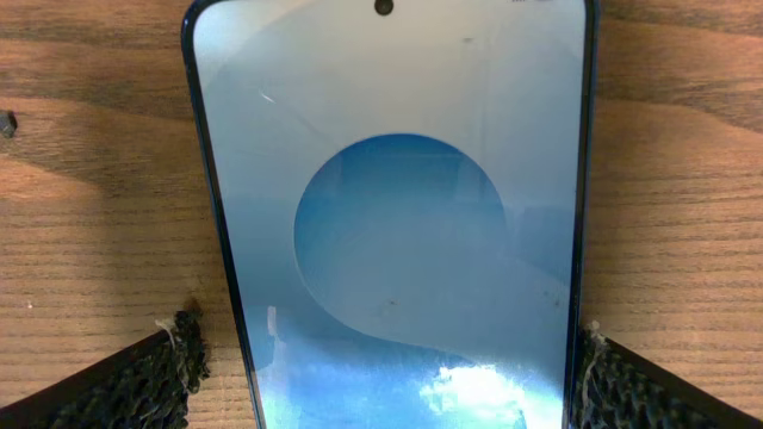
<question>which direction should the robot hand go, and how much, to face the phone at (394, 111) straight on
Report lengths in centimetres.</question>
<answer>right: 0.3 cm, then up: 5.6 cm</answer>
<question>What is the projected distance from the fingertips to the phone along the approach direction? Report lengths in centimetres.</question>
<answer>1.0 cm</answer>
